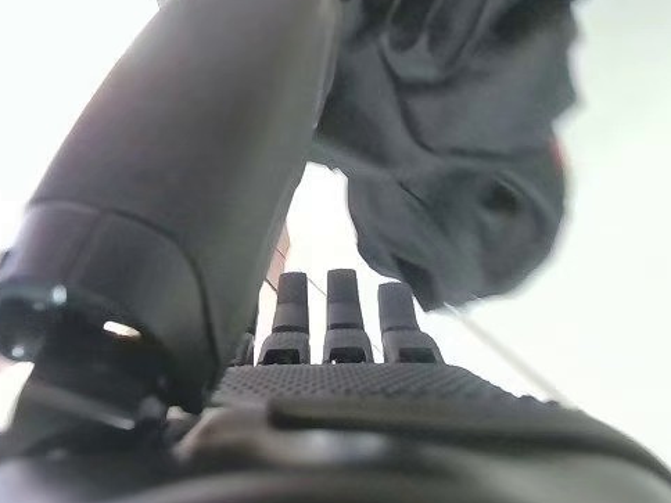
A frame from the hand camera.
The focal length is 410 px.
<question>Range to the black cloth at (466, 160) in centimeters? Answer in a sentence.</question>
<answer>In camera coordinates, the black cloth at (466, 160) has a depth of 29.3 cm.</answer>
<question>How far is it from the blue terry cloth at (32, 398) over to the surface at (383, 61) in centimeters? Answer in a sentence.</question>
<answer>I can't see the blue terry cloth here.</answer>
